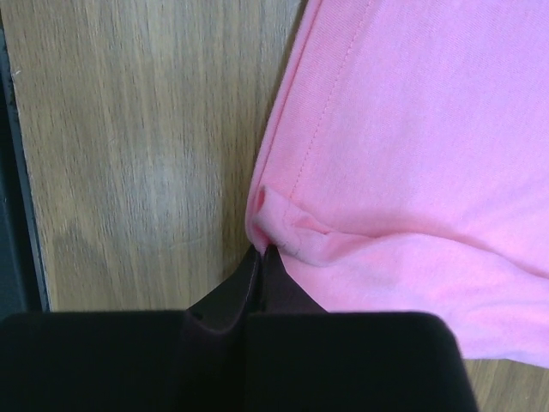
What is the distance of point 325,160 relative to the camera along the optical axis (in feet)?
0.47

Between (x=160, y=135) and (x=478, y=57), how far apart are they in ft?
0.44

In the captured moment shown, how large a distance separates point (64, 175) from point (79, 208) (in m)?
0.01

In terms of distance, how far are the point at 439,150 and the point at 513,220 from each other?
0.178 ft

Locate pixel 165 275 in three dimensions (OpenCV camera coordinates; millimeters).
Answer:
(-51, 31, 155)

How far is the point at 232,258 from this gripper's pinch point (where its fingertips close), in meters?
0.02

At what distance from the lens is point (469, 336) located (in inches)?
6.67

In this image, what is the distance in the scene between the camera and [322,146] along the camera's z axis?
14.2cm

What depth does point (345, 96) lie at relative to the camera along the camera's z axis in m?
0.14

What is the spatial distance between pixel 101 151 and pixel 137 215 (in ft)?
0.10

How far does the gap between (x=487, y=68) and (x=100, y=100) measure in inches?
6.17

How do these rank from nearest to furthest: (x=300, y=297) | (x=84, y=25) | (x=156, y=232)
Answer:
(x=300, y=297)
(x=84, y=25)
(x=156, y=232)

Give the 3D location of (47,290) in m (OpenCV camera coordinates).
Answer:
(-0.105, 0.038, 0.153)

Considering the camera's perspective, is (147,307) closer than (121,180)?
No

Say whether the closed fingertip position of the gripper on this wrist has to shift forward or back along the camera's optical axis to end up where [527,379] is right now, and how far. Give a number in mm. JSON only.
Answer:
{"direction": "forward", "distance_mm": 49}

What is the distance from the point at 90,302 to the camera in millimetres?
156

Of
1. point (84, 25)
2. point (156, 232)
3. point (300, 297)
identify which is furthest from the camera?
point (156, 232)

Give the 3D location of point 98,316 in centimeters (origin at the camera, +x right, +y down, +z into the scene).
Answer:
(-1.8, 1.1, 3.5)

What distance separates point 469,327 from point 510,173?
0.256 feet

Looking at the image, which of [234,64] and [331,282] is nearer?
[234,64]

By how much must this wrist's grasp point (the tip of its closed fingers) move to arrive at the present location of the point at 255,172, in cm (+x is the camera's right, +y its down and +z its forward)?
(-0.3, -3.5, -0.6)

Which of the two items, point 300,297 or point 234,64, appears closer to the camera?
point 300,297

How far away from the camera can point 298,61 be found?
13.1 centimetres

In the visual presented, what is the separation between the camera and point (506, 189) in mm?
155

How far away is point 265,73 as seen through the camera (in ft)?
0.43

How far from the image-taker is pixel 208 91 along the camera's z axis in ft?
0.43

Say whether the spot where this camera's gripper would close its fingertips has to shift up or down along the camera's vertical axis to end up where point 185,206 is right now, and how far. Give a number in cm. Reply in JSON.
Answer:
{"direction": "up", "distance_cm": 2.0}
